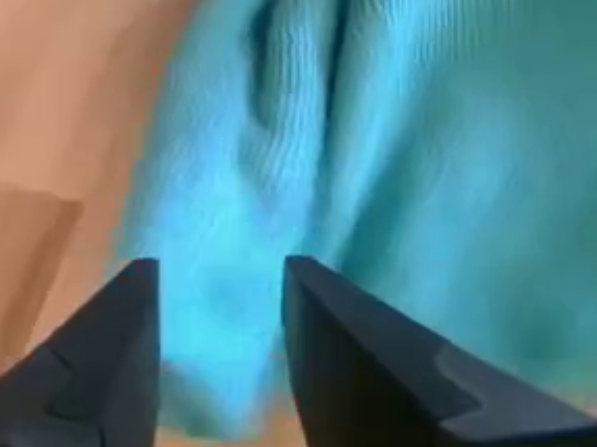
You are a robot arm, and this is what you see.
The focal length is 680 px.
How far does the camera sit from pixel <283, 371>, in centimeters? Depth: 16.4 cm.
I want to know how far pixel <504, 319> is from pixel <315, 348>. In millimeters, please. Roughly 77 mm.
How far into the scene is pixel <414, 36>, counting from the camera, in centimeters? Close to 17.8 cm.
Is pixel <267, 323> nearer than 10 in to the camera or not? Yes
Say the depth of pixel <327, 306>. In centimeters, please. Its depth is about 8.7 cm.
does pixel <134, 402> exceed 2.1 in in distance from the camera Yes
